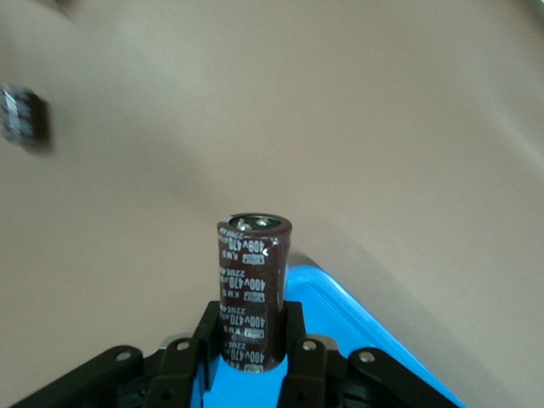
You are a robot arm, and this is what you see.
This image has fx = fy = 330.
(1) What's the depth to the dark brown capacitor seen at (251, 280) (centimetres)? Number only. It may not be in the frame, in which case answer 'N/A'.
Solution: 12.7
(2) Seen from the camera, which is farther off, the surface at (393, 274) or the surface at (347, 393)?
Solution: surface at (393, 274)
